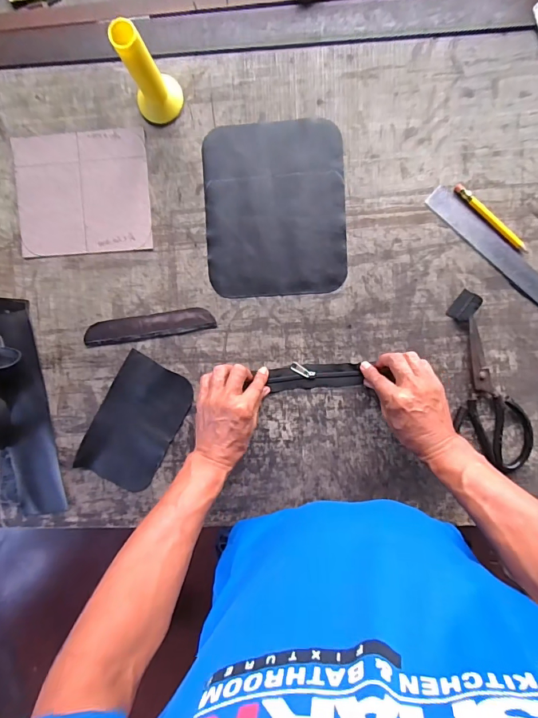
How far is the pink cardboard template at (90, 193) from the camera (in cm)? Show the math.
Edges: (16, 196), (148, 185)
Real span ≈ 18.4 cm
Span in the image = sqrt((148 - 16)^2 + (196 - 185)^2) = 132 px
Focal length ≈ 380 px
Distance from the camera = focal length * real span / span in the image = 380 * 18.4 / 132 = 53.0 cm
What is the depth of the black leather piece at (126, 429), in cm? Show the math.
Edges: (165, 368), (106, 480)
Real span ≈ 18.2 cm
Span in the image = sqrt((165 - 106)^2 + (480 - 368)^2) = 127 px
Distance from the camera = focal length * real span / span in the image = 380 * 18.2 / 127 = 54.5 cm
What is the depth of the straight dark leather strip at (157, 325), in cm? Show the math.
Edges: (83, 336), (214, 317)
Real span ≈ 18.4 cm
Span in the image = sqrt((214 - 83)^2 + (336 - 317)^2) = 132 px
Distance from the camera = focal length * real span / span in the image = 380 * 18.4 / 132 = 53.0 cm
